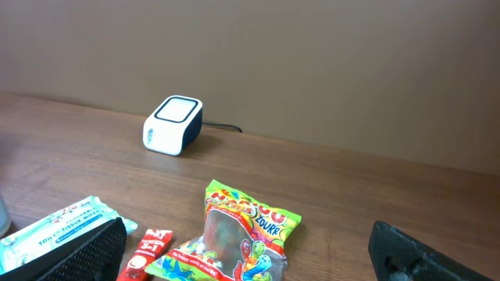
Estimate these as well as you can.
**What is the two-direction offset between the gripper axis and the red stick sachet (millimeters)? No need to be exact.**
111 millimetres to the left / 165 millimetres down

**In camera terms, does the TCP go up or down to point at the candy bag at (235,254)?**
down

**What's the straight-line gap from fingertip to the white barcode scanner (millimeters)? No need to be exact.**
431 millimetres

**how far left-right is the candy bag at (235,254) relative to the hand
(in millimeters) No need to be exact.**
14 millimetres to the left

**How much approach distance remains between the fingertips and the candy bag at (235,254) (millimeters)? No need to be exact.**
126 millimetres

